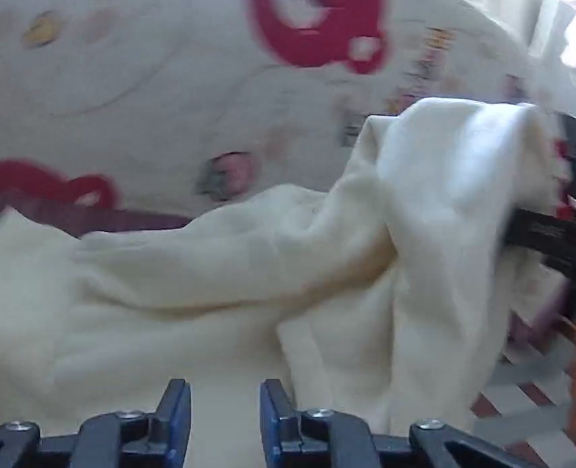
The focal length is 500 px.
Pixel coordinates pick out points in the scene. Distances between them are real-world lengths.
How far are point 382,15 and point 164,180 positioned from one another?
34.8 centimetres

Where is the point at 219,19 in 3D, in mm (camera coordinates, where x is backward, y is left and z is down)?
(-529, 69, -243)

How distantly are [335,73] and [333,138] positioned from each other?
8.2 centimetres

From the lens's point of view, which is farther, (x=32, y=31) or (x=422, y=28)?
(x=422, y=28)

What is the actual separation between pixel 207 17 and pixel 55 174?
0.241m

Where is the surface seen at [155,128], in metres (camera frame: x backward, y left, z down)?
(-0.537, 0.143, -0.119)

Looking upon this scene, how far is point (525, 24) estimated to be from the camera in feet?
3.603

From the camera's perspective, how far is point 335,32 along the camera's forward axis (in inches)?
23.05

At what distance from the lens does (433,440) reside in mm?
90

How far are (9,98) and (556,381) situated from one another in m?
1.097

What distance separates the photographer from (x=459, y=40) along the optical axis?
2.156ft

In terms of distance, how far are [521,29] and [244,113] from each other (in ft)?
2.971

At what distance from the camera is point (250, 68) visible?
0.557 metres

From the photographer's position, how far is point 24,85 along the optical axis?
18.41 inches

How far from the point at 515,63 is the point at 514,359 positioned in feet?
1.932

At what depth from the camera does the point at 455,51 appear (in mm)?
660

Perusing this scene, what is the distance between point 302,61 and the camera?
0.579m

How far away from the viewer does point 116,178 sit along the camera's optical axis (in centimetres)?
53.8

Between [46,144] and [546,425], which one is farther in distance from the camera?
[546,425]

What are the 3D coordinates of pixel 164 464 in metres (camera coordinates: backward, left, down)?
(-0.093, 0.025, 0.047)
